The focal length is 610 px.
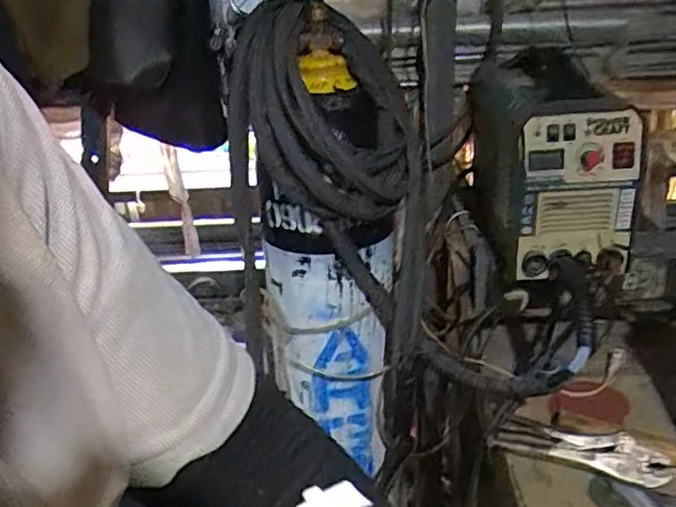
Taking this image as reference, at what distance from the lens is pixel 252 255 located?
0.949m

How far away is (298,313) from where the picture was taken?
3.117 ft

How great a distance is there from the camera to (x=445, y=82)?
109.7 centimetres

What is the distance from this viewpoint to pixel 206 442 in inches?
12.17

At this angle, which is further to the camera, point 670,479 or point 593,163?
point 593,163

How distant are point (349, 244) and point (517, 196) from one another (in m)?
0.247

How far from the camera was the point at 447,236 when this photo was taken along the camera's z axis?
1.090 m

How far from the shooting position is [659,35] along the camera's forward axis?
1127mm

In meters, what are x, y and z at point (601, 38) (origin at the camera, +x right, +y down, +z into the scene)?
(0.478, -0.391, 1.094)

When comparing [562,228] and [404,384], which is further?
[404,384]

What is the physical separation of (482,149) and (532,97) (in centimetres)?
21.7

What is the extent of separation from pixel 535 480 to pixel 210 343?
23.13 inches

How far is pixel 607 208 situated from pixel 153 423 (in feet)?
2.300

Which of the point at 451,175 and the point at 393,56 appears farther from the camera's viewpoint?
the point at 451,175

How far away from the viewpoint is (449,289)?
1.139 metres

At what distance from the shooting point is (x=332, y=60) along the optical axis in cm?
81.3

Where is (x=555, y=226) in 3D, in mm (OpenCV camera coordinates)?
(297, -36, 825)

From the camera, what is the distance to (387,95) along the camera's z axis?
86.2 centimetres

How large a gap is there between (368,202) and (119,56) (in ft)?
1.339

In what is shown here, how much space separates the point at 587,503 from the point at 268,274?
1.750 feet

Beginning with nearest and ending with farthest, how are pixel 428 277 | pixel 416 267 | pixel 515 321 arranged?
1. pixel 416 267
2. pixel 515 321
3. pixel 428 277

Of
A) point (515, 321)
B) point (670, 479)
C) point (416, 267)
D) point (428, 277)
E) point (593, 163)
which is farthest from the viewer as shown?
point (428, 277)

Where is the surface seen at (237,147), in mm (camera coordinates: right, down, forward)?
(-137, -144, 831)
